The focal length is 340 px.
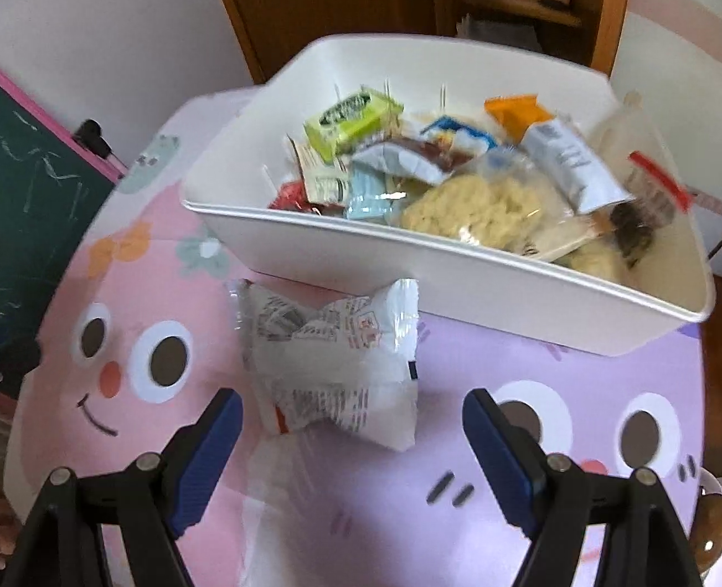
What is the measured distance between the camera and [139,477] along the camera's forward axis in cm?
6.2

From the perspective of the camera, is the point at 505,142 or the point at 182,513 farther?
the point at 505,142

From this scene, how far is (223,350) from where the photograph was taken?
8.91 inches

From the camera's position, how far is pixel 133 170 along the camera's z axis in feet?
1.219

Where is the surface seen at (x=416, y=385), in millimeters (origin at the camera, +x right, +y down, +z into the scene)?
(30, 49, 175)

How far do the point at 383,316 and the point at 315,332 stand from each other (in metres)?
0.036

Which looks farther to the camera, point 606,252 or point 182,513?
point 606,252

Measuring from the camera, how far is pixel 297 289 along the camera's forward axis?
240 mm

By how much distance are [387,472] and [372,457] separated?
13 mm

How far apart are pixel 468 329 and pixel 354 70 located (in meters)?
0.284

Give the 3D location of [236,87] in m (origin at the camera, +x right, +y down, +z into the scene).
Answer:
(-0.559, -0.941, 1.259)

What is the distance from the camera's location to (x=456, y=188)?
0.191m

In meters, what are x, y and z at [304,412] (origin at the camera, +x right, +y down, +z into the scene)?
(-0.027, 0.056, 0.151)

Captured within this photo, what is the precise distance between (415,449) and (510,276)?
0.366ft

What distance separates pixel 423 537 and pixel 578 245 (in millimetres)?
201

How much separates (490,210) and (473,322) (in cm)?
7.0

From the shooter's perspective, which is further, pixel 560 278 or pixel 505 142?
pixel 505 142

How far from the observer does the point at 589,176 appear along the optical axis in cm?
17.4

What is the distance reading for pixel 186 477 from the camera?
68 millimetres

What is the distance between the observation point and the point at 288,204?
9.32 inches

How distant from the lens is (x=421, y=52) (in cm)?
26.3

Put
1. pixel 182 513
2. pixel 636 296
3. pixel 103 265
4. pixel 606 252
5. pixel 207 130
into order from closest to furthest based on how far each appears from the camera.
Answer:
1. pixel 182 513
2. pixel 636 296
3. pixel 606 252
4. pixel 103 265
5. pixel 207 130

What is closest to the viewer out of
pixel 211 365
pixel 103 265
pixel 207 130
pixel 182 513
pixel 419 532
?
pixel 182 513
